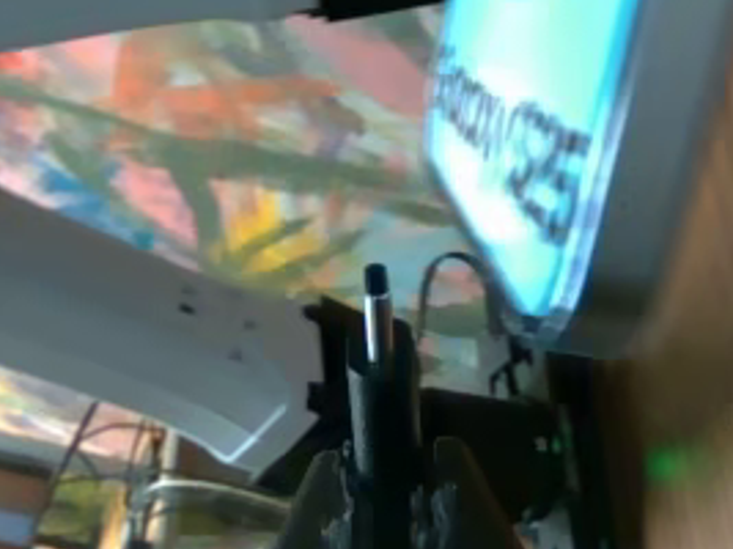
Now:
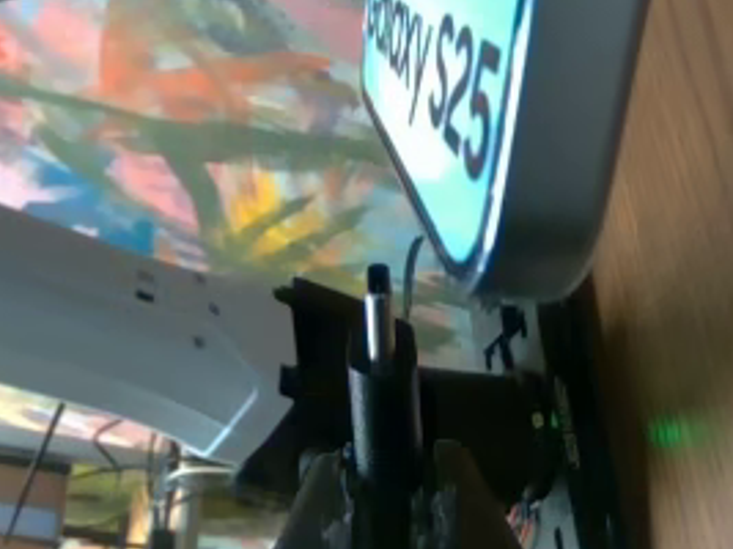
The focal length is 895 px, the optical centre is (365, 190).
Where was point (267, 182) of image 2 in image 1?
[268, 202]
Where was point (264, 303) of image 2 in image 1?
[295, 320]
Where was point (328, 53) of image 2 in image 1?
[338, 80]
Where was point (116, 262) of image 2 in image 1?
[164, 276]
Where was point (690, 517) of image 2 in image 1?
[683, 543]
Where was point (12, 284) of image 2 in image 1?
[66, 284]
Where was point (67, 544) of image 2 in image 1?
out of view
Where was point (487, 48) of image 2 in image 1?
moved
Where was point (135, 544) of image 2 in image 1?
out of view
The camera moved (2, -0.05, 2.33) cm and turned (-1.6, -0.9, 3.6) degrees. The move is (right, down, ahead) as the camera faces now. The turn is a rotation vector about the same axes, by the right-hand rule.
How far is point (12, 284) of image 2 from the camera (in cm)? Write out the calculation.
Match in image 1: (66, 284)
Lens distortion: small
With the camera's turn undone = (66, 284) rotated by (1.6, 0.9, -3.6) degrees = (88, 276)
Parallax in x = 88 − 12 = 76 px
Pixels from centre = 88 − 365 = -277 px
Depth = (focal length × move right − pixels from centre × move ahead) ÷ parallax = (895 × 2 − (-277) × 2.33) ÷ 76 = (1790 − (-645.41)) ÷ 76 = 2435.41 ÷ 76 = 32.0 cm
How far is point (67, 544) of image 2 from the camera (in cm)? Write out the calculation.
Match in image 1: out of view, so can't triangulate
Depth by eye ≈ 219.1 cm
